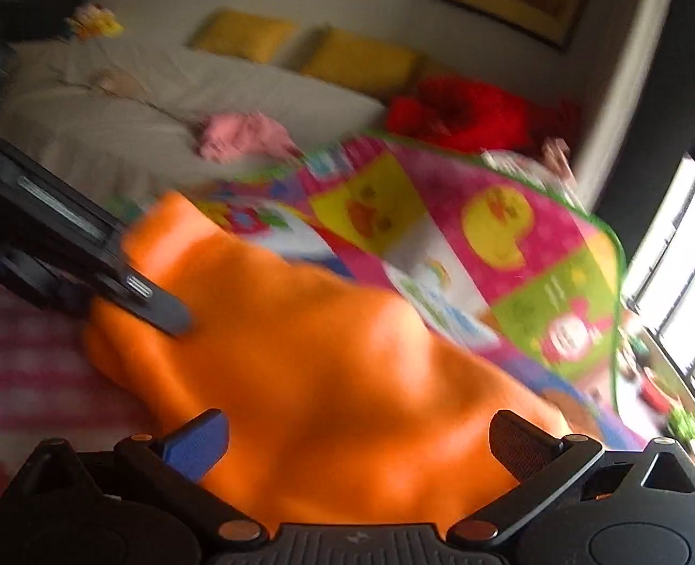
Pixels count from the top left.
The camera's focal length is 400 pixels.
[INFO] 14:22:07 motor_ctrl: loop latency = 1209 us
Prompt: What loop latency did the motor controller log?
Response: The logged loop latency was 1209 us.

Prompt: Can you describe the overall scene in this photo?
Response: This is a slightly blurry indoor view from a gripper camera, with the gripper's dark jaws along the bottom edge. Soft fabric fills the middle of the view, and behind it are a colorful patterned mat and a pale couch with cushions. Light comes in from a window on the right.

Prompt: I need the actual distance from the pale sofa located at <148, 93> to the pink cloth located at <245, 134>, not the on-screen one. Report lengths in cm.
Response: 76.8 centimetres

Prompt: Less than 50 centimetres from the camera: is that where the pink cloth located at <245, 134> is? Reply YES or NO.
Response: NO

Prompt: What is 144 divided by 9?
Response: 16

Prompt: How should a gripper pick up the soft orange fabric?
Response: Pinch a raised fold gently and lift slowly so the fabric doesn't slip or snag.

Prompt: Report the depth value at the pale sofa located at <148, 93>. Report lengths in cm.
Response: 137.2 centimetres

